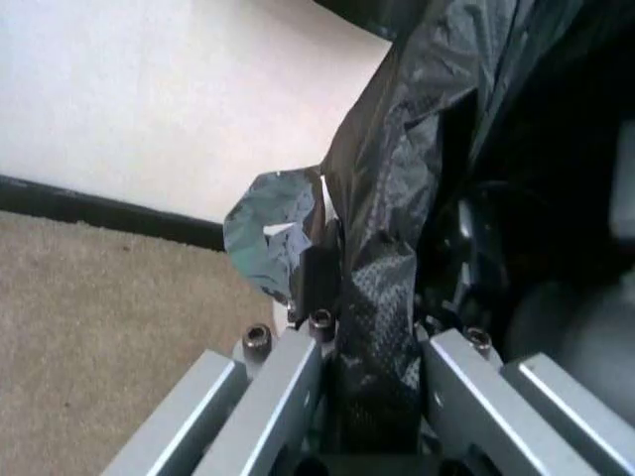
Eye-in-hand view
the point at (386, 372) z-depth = 8.5 centimeters.
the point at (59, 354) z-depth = 43.7 centimeters.
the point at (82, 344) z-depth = 45.7 centimeters.
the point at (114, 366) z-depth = 46.2 centimeters.
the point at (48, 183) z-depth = 49.8 centimeters.
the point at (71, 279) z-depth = 49.4 centimeters.
